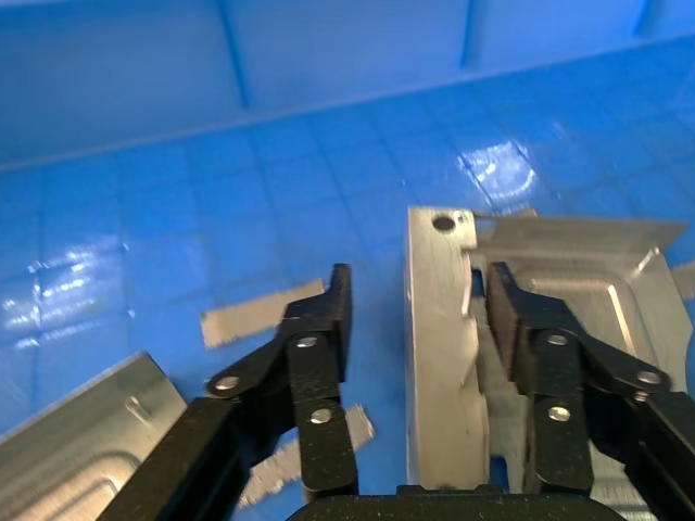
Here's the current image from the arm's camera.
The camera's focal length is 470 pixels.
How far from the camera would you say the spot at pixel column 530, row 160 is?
14.0 in
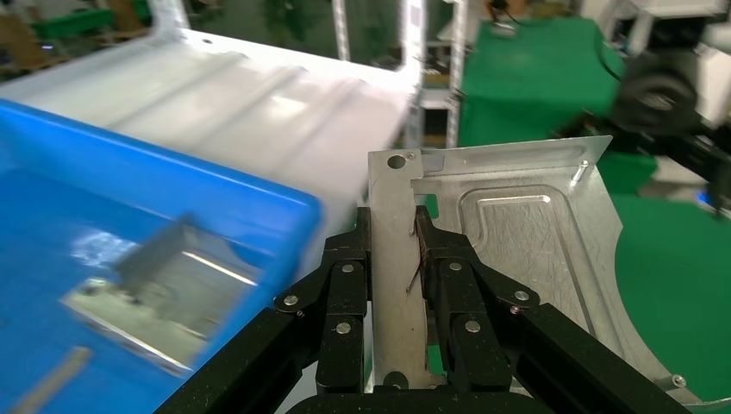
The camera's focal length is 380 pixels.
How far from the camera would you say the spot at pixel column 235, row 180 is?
11.7 in
